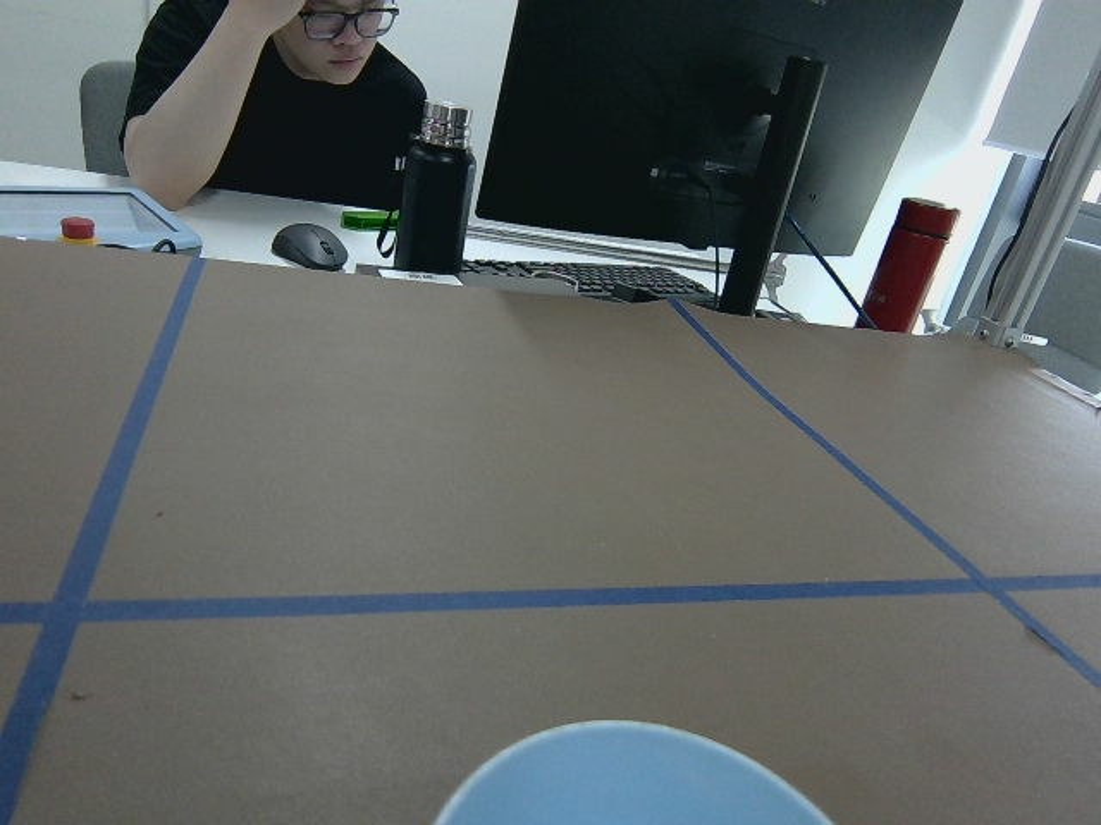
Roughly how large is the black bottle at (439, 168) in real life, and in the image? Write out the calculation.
Actual size ≈ 16.1 cm
Edges: (427, 271), (447, 103)
Size in the image = √((447 − 427)² + (271 − 103)²) = 169 px
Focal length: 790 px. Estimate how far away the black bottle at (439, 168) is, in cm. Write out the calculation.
Distance = focal length × actual size / size in the image = 790 × 16.1 / 169 = 75.3 cm
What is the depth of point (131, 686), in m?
0.24
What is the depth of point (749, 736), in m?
0.27
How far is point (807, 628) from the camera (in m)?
0.33
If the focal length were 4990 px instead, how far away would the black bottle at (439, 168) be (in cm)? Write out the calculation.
Distance = focal length × actual size / size in the image = 4990 × 16.1 / 169 = 475.4 cm
